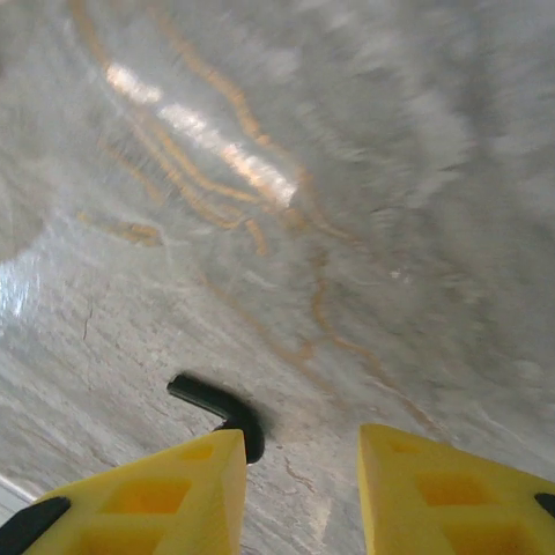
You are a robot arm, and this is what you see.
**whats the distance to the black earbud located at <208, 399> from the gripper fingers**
roughly 43 mm

